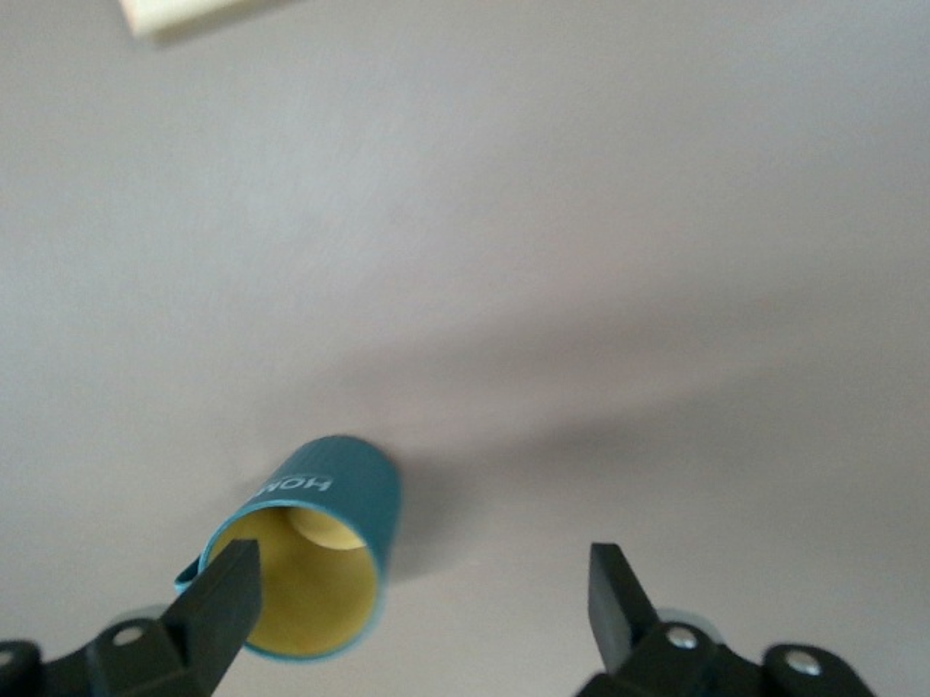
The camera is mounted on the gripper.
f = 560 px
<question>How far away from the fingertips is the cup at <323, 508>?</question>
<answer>10.6 centimetres</answer>
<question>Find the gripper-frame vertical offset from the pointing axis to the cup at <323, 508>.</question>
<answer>down: 2.2 centimetres</answer>
